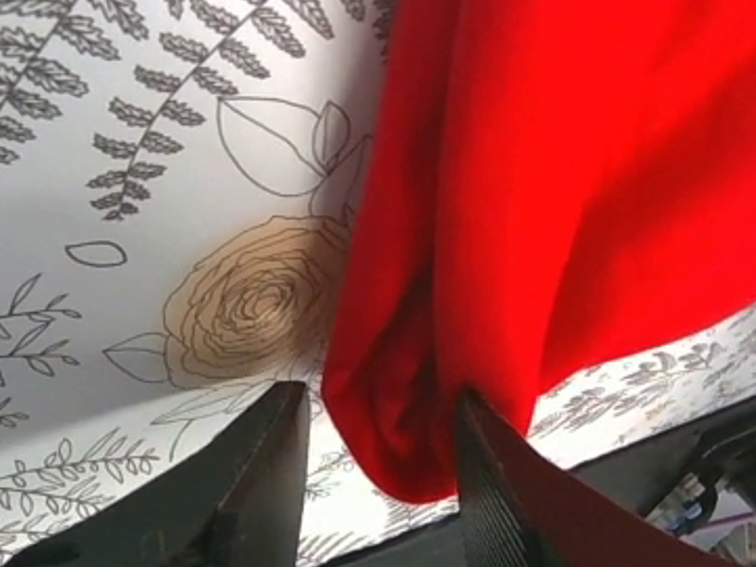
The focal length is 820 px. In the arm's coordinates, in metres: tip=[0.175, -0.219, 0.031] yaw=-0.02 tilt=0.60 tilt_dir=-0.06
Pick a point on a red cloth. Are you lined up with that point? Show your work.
Red cloth: at (706, 32)
Spot straight below the gripper: (354, 376)
Gap right in the picture ≈ 0.074 m
Gap up in the picture ≈ 0.045 m
Picture right, in the arm's axes = (cos(yaw), sin(yaw)) = (cos(-0.02), sin(-0.02)) = (1.000, -0.020)
Picture up, in the arm's axes = (-sin(yaw), cos(yaw)) = (0.020, 1.000)
Move = gap right · picture right + gap up · picture up = 0.074 · (1.000, -0.020) + 0.045 · (0.020, 1.000) = (0.075, 0.044) m
Goal = tip + move = (0.175, -0.219) + (0.075, 0.044) = (0.250, -0.175) m
Distance to move = √(0.075² + 0.044²) = 0.087 m
Lined up (within 0.02 m)? 0.087 ≥ 0.02, so no
